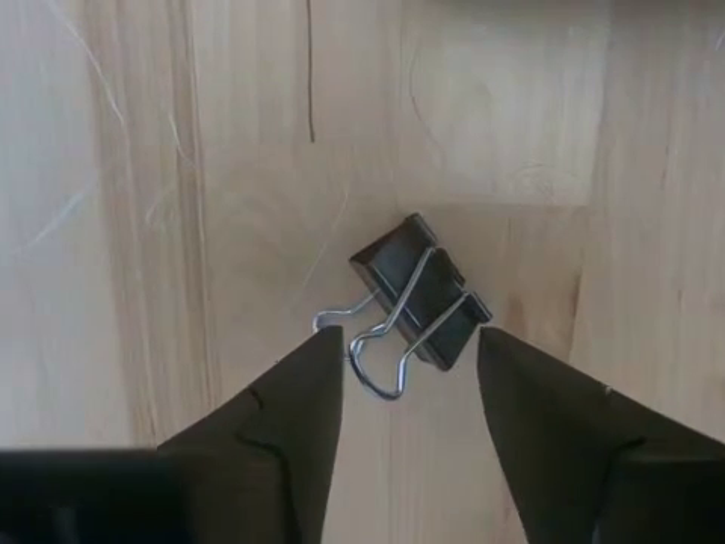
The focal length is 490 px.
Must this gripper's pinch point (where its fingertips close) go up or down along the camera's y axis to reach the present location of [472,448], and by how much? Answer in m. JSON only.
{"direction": "down", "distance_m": 0.028}

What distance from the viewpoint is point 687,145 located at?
0.109 metres

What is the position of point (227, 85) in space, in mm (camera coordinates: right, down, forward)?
(-30, -41, 108)

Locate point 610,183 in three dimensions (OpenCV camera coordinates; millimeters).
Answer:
(58, -21, 112)

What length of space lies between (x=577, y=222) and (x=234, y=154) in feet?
0.267

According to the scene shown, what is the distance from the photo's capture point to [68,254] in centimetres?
11.7

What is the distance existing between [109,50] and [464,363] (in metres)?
0.108

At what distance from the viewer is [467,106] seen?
0.354 ft

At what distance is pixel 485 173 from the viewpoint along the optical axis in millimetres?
112

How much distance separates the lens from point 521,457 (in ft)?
0.277

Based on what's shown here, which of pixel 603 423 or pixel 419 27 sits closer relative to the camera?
pixel 603 423

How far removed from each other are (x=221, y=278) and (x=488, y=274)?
6.4 centimetres

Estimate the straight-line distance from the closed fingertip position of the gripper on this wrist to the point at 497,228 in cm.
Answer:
3.5

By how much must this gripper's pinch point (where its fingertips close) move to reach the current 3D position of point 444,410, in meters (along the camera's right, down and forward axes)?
(0.008, 0.017, 0.016)

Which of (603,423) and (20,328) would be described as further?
(20,328)

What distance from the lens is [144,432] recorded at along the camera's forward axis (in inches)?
5.07

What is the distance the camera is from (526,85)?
0.107 meters

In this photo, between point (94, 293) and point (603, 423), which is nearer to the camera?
point (603, 423)

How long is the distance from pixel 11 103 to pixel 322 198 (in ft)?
0.236

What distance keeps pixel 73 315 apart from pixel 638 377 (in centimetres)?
14.3

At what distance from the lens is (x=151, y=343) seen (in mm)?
122

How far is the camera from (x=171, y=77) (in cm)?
10.8

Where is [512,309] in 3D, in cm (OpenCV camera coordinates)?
(3.7, 0.9, 11.9)

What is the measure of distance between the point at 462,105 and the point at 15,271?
0.369 ft

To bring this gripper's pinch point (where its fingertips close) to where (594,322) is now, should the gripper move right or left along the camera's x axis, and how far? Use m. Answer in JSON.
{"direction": "right", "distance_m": 0.045}
